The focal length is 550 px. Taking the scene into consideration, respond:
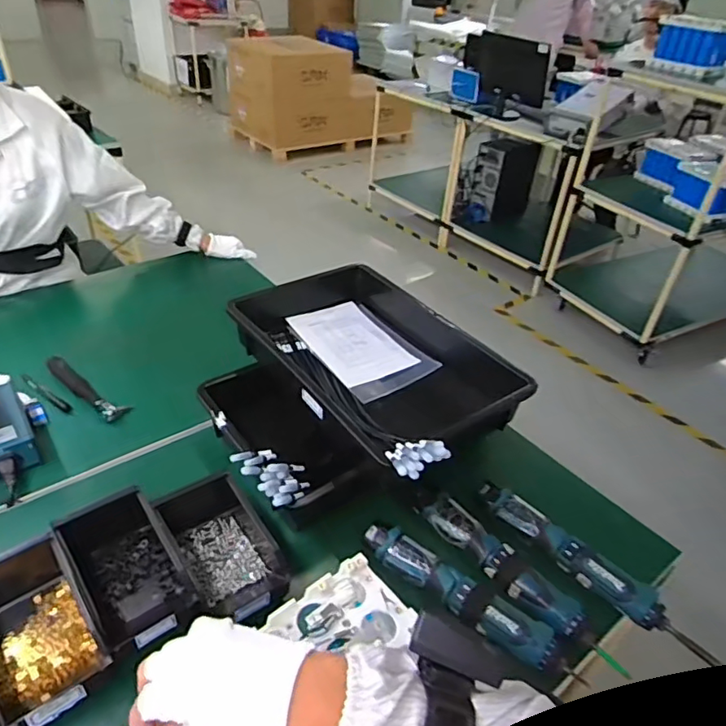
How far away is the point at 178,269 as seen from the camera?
1361mm

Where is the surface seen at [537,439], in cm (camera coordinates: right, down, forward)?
(73.2, 31.9, 231.6)

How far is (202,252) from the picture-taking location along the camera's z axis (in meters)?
1.330

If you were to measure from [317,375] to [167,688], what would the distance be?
53.4 cm

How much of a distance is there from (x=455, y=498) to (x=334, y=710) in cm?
42.3

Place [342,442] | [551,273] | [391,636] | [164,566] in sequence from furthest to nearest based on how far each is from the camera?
[551,273] → [342,442] → [164,566] → [391,636]

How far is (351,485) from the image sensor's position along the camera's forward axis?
784 mm

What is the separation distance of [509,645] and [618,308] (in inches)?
86.15

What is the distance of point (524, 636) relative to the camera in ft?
2.027

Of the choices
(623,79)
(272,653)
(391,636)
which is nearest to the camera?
(272,653)

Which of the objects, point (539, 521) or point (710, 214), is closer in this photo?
point (539, 521)

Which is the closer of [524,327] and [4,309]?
[4,309]

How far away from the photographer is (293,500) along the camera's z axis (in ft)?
2.264

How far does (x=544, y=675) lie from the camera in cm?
61.0

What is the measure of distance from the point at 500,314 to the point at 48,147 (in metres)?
2.161

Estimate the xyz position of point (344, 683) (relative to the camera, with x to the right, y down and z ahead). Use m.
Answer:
(-0.013, 0.223, 0.385)

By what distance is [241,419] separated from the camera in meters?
0.872

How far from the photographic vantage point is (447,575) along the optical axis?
67.9 centimetres

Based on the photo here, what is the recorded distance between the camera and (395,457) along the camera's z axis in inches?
25.27

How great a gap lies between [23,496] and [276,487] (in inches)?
14.31

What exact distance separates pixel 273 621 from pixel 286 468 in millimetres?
236

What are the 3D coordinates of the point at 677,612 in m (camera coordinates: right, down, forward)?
(1.056, 0.838, 1.855)

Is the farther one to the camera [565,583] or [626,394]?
[626,394]
